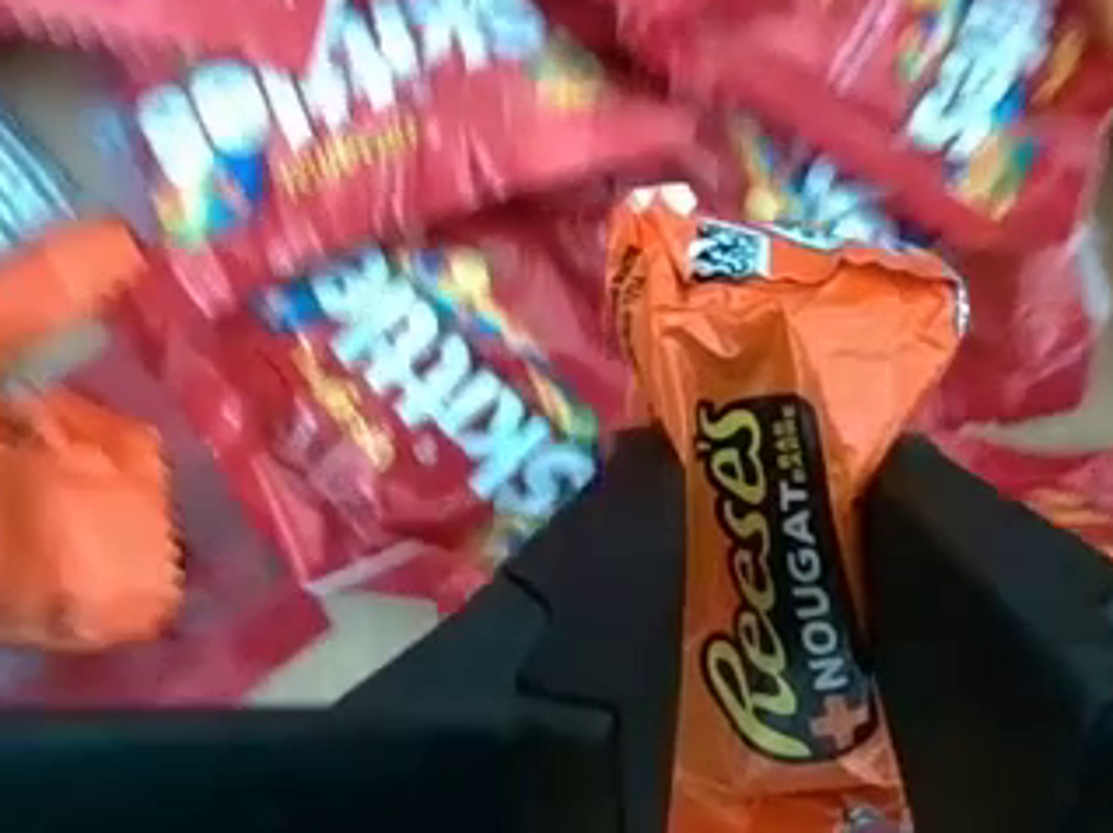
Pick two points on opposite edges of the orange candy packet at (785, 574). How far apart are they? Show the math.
Physical span ≈ 4.9 cm
Endpoints: (785, 236), (785, 792)
Apparent span = 792 - 236 = 556 px
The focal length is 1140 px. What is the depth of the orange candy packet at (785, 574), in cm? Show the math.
Distance from the camera = focal length × physical span / apparent span = 1140 × 4.9 / 556 = 10.0 cm
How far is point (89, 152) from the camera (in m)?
0.165
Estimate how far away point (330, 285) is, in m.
0.153
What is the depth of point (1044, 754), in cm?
6.5
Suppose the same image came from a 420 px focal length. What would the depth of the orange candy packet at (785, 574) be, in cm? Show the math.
Distance from the camera = focal length × physical span / apparent span = 420 × 4.9 / 556 = 3.7 cm
